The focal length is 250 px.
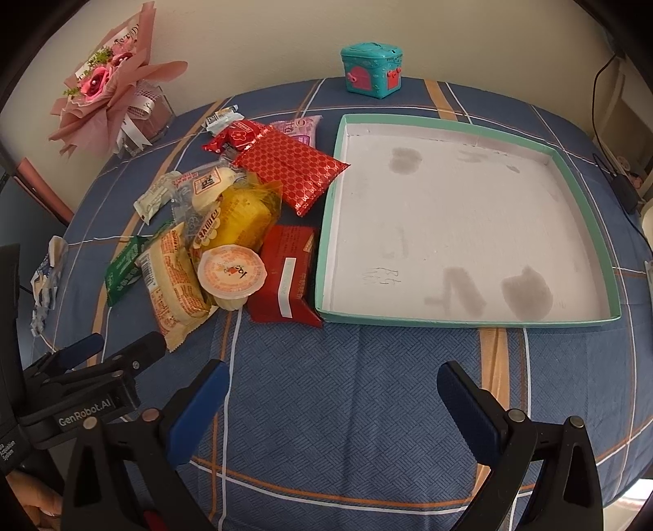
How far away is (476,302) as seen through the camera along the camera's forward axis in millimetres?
170

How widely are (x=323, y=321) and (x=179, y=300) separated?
0.113m

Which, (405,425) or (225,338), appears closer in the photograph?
(405,425)

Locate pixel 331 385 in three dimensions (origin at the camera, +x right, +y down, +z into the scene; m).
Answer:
(0.000, 0.067, 0.164)

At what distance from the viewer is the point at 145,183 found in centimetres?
31.0

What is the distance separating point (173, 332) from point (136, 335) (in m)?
0.079

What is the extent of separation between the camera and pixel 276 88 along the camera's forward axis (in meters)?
0.368

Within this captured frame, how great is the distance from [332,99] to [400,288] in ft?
1.049

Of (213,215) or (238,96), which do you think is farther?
(238,96)

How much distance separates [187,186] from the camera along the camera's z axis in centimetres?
21.2

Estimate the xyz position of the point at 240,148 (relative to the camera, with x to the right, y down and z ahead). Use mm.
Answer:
(-99, -153, 234)

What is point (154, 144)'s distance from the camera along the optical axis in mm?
375

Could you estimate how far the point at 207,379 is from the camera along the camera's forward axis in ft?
0.267

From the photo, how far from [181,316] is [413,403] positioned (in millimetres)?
182

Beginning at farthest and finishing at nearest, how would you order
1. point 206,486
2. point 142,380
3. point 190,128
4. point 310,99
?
point 190,128 → point 310,99 → point 142,380 → point 206,486

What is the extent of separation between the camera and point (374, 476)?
0.436 ft

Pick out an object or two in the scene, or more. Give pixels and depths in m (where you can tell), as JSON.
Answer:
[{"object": "jelly cup", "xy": [231, 275], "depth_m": 0.159}, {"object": "small teal toy chest", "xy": [372, 70]}, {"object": "red patterned pack", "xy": [292, 172], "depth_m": 0.204}, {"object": "dark red box", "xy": [288, 276], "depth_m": 0.175}, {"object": "shallow teal tray", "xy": [571, 319]}, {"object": "glass vase", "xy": [161, 121]}]

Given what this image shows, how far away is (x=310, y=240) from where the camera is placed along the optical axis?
0.610 ft
